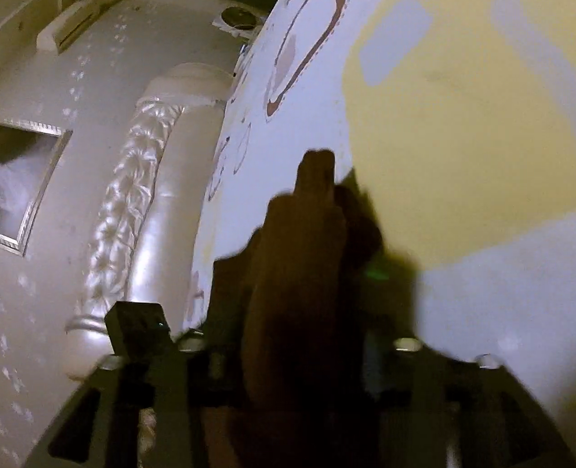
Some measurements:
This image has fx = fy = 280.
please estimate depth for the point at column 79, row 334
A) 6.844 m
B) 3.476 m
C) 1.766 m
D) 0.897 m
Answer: D)
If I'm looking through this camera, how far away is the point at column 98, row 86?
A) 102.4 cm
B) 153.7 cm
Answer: B)
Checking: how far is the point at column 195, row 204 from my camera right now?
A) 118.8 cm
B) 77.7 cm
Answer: A)
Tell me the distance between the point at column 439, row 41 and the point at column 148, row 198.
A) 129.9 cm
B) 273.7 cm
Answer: A)
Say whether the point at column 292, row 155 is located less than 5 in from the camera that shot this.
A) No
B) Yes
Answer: A)
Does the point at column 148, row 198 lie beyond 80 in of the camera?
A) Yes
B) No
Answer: B)
